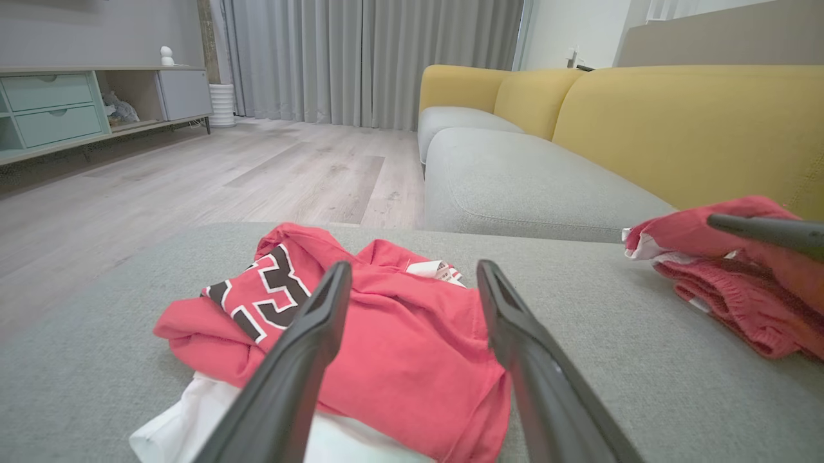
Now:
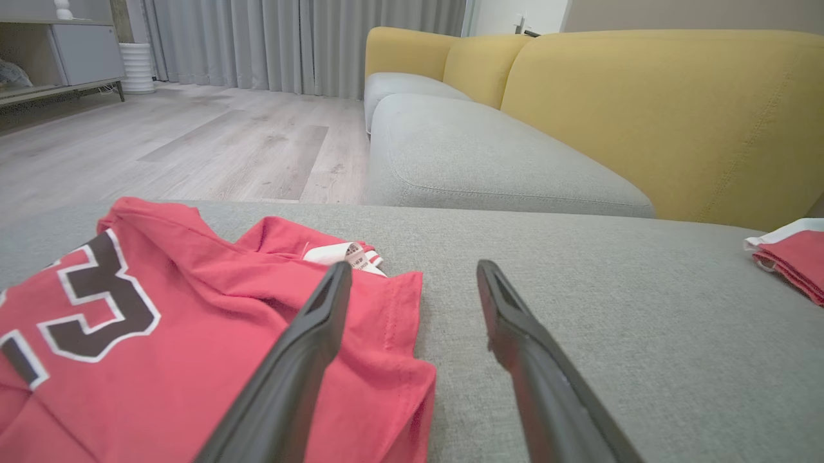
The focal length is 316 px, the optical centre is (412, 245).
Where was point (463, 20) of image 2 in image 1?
[515, 54]
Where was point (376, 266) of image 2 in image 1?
[457, 280]
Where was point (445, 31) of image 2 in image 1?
[496, 65]
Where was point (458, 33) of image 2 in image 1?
[509, 67]
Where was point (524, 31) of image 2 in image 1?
[576, 65]
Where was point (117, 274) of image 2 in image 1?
[289, 274]
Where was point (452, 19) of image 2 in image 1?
[503, 53]
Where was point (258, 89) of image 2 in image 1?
[322, 123]
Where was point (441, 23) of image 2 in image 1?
[493, 57]
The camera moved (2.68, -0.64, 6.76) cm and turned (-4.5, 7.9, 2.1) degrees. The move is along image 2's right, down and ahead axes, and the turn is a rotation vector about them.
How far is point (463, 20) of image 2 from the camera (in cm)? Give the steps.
In image 1: (515, 54)
Lens distortion: small
With the camera's turn undone = (515, 54) rotated by (4.5, -7.9, -2.1) degrees = (465, 23)
Disparity in y = 23 - 20 = 3 px, too small to triangulate
Depth ≈ 303.7 cm
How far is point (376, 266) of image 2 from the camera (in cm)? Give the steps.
In image 1: (457, 280)
Lens distortion: small
With the camera's turn undone = (457, 280) rotated by (4.5, -7.9, -2.1) degrees = (414, 254)
Disparity in x = 414 - 376 = 38 px
Pixels from centre = 414 - 412 = 2 px
Depth = (focal length × move right - pixels from centre × move ahead) / disparity = (316 × 2.68 - 2 × 6.76) / 38 = (846.88 - 13.52) / 38 = 833.36 / 38 = 21.9 cm
